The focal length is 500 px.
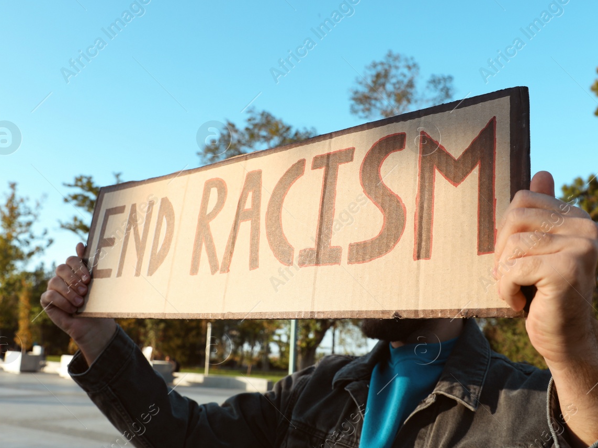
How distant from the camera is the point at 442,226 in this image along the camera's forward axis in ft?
4.12

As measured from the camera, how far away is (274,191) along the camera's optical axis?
1613mm

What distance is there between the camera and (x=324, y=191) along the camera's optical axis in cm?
150

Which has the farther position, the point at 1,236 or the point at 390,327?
the point at 1,236

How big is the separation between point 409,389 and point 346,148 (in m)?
0.85

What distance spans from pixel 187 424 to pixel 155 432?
0.42ft

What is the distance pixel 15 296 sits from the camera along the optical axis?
25.2 m

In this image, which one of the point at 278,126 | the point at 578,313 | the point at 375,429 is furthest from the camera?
the point at 278,126

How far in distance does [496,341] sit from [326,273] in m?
18.6

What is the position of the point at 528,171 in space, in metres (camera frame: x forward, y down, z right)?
(1.18, -0.12, 0.54)

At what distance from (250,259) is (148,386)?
2.45 ft

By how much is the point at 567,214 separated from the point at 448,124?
473 mm

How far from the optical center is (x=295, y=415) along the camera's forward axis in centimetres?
192

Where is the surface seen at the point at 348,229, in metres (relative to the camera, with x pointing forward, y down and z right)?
(1.41, 0.01, 0.14)

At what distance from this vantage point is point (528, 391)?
1.49m

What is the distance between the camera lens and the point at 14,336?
27.5 meters

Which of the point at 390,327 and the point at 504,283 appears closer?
the point at 504,283

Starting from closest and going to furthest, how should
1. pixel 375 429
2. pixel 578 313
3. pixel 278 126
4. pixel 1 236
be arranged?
pixel 578 313 → pixel 375 429 → pixel 278 126 → pixel 1 236

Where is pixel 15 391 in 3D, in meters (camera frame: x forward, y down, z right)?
(12.34, 4.07, -6.85)

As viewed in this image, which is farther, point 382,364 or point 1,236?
point 1,236

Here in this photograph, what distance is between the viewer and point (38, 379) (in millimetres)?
16763

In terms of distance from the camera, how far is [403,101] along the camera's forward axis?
11.1 meters

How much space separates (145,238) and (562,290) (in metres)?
1.42
